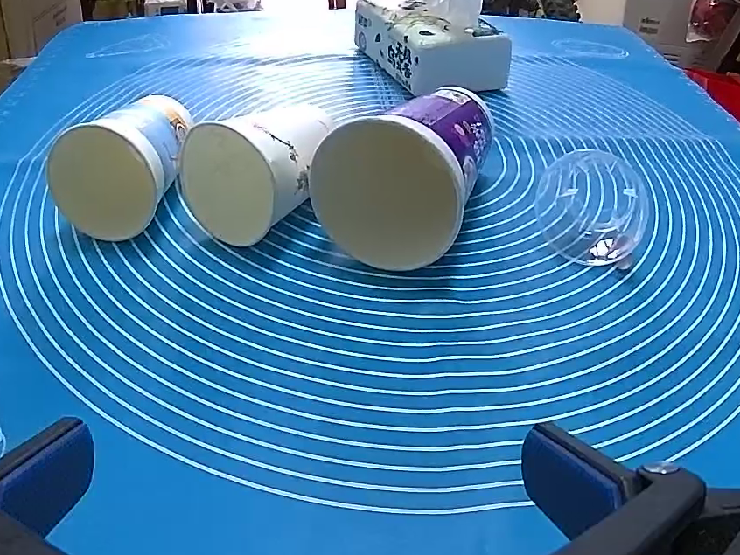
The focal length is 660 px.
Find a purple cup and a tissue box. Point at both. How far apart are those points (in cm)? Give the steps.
Purple cup: pixel (390, 178), depth ~ 30.3 cm
Tissue box: pixel (415, 44), depth ~ 46.9 cm
Difference in the image plane ~ 13.4 cm
Depth difference = 46.9 - 30.3 = 16.6 cm
Total distance = sqrt(difference in the image plane**2 + depth difference**2) = sqrt(13.4**2 + 16.6**2) = 21.3 cm
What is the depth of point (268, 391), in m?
0.267
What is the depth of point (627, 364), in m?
0.273
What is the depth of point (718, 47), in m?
1.085
